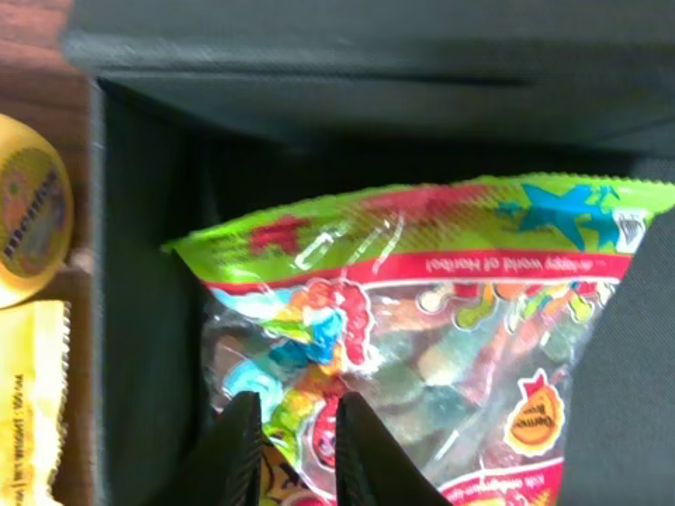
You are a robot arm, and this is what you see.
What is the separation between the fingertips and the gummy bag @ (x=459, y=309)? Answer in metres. 0.063
